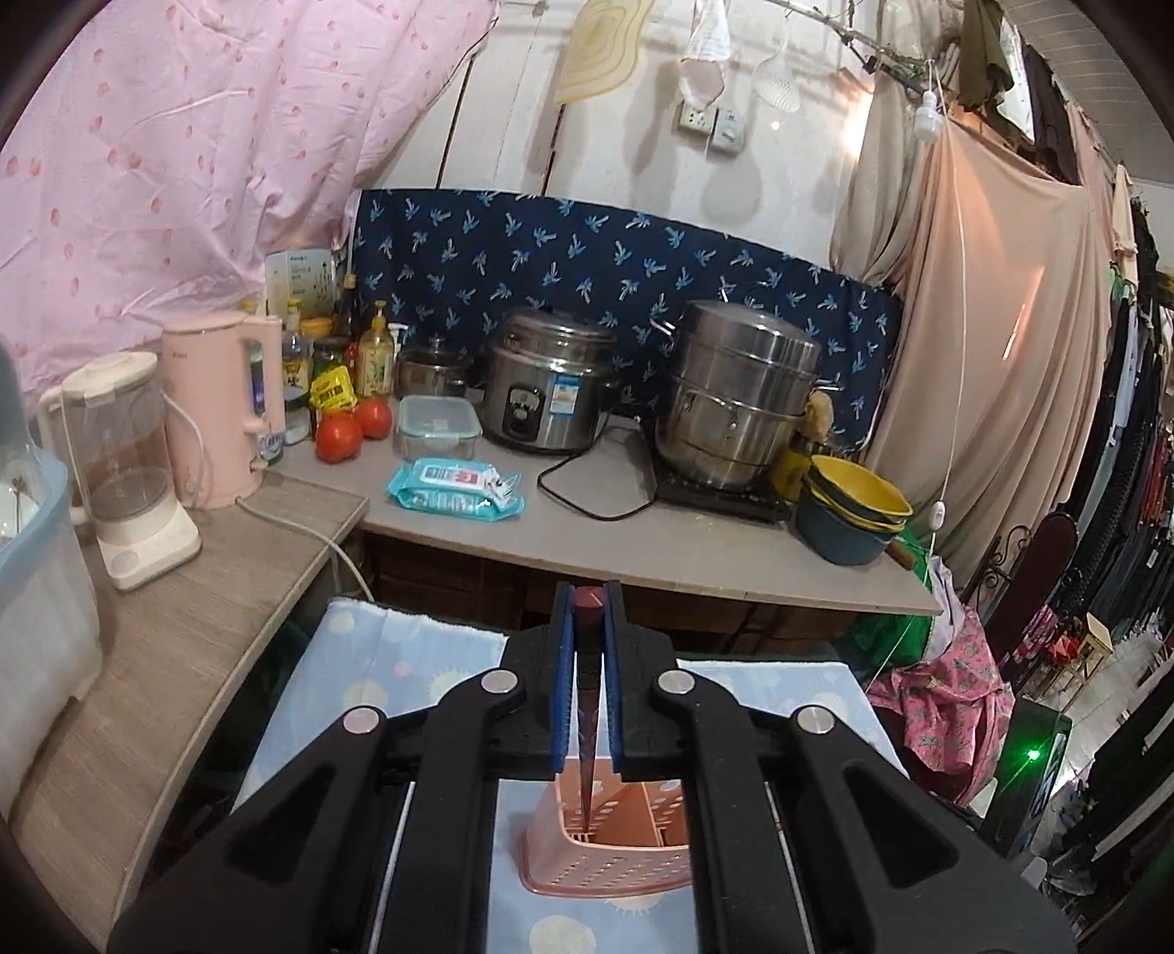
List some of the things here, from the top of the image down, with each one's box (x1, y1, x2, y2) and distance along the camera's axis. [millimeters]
- stainless steel steamer pot: [654, 302, 820, 491], 724 mm
- silver rice cooker: [481, 307, 616, 454], 798 mm
- clear plastic container: [394, 395, 482, 461], 723 mm
- red tomato: [354, 396, 393, 440], 764 mm
- red tomato: [316, 412, 362, 464], 668 mm
- yellow plastic basin: [812, 456, 913, 521], 825 mm
- blue wet wipes package: [387, 458, 525, 522], 636 mm

